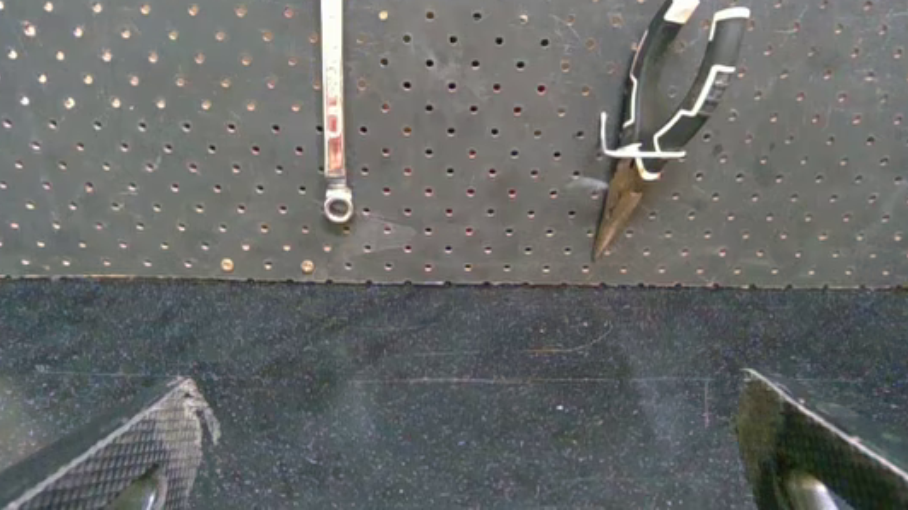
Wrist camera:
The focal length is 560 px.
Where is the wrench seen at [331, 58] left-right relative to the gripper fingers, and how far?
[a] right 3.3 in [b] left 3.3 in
[b]
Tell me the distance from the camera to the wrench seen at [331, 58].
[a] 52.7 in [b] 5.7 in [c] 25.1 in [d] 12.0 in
[d]
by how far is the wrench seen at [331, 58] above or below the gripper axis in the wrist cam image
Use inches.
Up 0.4 in
